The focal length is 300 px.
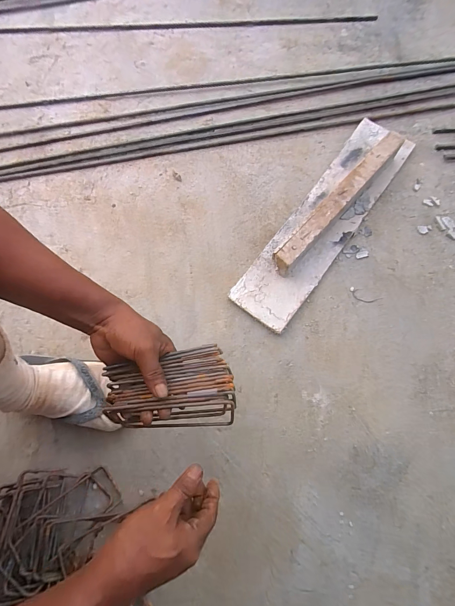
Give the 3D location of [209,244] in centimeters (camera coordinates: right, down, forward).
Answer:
(-4.0, -12.9, 66.7)

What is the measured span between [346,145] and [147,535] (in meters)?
0.812

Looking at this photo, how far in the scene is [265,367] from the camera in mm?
581

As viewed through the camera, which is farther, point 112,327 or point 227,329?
point 227,329

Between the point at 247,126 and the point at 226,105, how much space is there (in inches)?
3.72

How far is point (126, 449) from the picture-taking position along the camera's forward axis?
544 mm

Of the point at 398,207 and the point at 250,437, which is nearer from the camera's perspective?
the point at 250,437

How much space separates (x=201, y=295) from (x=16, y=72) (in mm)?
910

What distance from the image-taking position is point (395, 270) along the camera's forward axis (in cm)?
63.2

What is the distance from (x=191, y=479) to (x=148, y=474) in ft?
0.815

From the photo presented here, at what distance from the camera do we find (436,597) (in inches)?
18.48

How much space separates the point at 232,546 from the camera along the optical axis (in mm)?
500

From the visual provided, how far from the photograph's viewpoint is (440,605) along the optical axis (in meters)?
0.466

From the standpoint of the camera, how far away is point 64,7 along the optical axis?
38.41 inches

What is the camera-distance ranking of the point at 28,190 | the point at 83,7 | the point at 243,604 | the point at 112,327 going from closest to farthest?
the point at 112,327 < the point at 243,604 < the point at 28,190 < the point at 83,7

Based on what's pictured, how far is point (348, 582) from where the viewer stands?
47.8cm

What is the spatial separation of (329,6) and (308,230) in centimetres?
80.7

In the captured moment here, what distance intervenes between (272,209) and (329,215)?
0.140m

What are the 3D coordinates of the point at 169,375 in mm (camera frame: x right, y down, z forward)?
(-72, 90, 377)

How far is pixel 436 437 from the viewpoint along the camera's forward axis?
0.538 meters

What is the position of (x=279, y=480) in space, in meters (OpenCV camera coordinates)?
(0.091, 0.306, 0.524)

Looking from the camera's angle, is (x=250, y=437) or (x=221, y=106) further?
(x=221, y=106)

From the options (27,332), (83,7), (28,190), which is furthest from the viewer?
(83,7)
